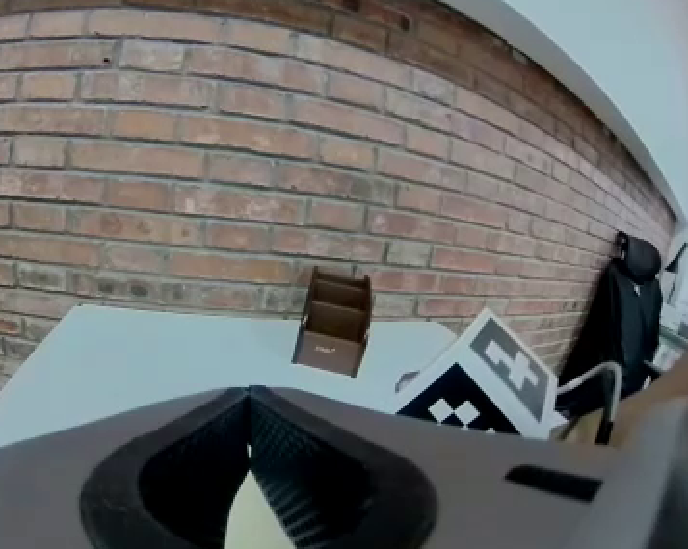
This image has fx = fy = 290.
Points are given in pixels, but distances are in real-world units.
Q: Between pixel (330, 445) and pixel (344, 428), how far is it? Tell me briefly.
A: About 1.1 cm.
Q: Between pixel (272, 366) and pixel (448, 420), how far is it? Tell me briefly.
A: About 32.6 cm.
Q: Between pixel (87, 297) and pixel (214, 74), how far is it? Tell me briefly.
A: About 46.2 cm.
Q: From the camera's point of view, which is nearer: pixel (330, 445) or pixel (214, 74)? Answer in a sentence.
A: It looks like pixel (330, 445) is nearer.
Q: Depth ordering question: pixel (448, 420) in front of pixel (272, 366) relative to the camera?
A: Yes.
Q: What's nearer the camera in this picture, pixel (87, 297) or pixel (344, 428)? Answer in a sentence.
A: Pixel (344, 428) is nearer.
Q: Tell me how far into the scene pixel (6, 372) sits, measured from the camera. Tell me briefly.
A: 33.9 cm or so.
